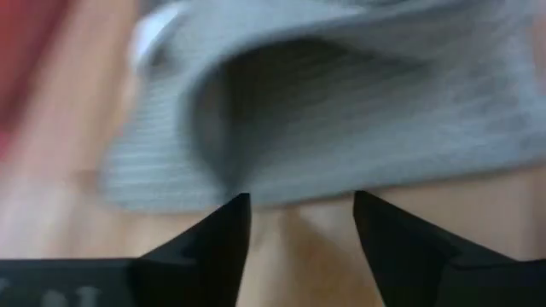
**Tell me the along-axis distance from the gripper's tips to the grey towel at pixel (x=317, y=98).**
Projected onto the approach axis, the distance from the fingertips to the grey towel at pixel (x=317, y=98) comes to 1.4 inches.

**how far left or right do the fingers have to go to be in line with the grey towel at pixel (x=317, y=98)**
I need to move sideways to line up with the grey towel at pixel (x=317, y=98), and the move is 0.4 inches to the right.

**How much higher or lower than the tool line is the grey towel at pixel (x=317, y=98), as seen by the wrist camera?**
The vertical component of the grey towel at pixel (x=317, y=98)'s offset from the gripper axis, in the wrist image, is 1.4 inches up.

